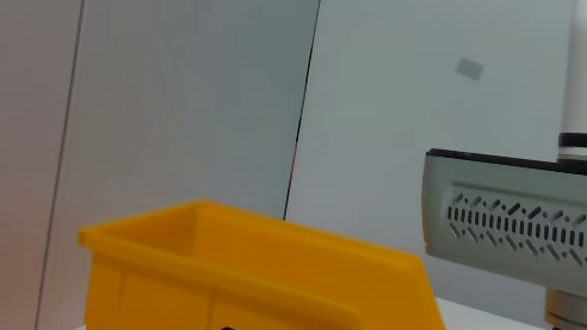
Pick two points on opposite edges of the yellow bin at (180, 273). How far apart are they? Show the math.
Physical span: about 22.5 cm
Edges: (90, 289), (431, 289)
Span in the image = 431 - 90 = 341 px
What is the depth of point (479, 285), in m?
0.899
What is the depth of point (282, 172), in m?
0.905
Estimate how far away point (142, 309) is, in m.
0.435
